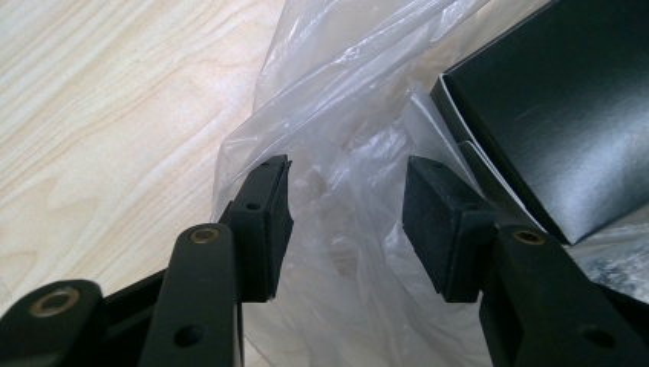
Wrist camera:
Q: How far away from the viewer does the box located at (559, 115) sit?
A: 0.090 m
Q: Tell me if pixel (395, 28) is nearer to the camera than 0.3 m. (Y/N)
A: Y
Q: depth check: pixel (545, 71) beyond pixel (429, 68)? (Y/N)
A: N
